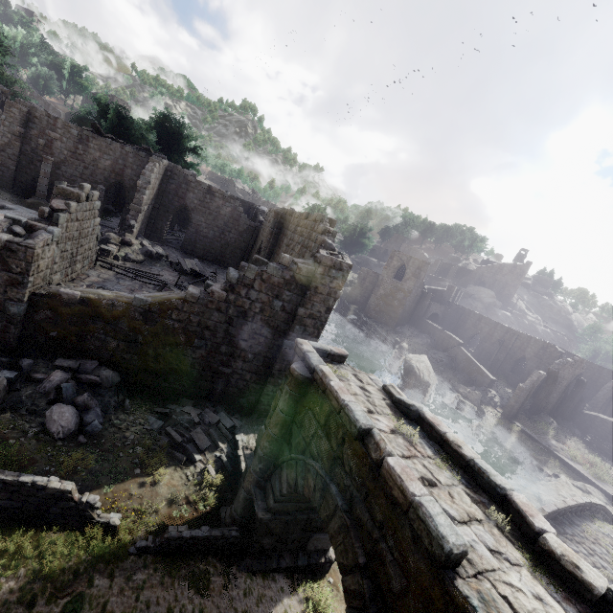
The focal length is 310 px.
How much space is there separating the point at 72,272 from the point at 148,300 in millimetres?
5773

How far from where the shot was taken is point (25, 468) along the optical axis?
7.32 m

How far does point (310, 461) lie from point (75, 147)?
30149 millimetres

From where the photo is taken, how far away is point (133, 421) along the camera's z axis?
10117mm

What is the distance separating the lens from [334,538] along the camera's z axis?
523cm

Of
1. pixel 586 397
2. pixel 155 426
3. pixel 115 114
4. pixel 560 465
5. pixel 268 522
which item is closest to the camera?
pixel 268 522

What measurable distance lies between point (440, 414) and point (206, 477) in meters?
27.7

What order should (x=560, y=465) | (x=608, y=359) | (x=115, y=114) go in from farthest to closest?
(x=608, y=359) → (x=115, y=114) → (x=560, y=465)

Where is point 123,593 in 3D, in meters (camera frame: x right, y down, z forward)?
(-3.61, 5.64, 6.03)

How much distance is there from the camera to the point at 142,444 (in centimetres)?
955

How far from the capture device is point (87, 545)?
6402 millimetres

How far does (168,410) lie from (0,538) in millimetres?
5290

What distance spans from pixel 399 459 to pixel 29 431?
9476mm

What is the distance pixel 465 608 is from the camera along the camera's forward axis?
10.8ft

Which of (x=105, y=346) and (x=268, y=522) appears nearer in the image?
(x=268, y=522)

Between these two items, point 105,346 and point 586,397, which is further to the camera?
point 586,397

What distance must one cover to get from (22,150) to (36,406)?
25114 mm

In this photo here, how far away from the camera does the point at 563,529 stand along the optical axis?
546 inches

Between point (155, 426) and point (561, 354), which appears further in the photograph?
point (561, 354)

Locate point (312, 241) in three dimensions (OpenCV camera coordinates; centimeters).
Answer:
(28, -289, 1369)

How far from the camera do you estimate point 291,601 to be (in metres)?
7.75

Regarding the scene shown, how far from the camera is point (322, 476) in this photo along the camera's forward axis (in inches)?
229

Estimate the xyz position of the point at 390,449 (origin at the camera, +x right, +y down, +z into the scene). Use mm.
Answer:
(1338, 2287, 4895)
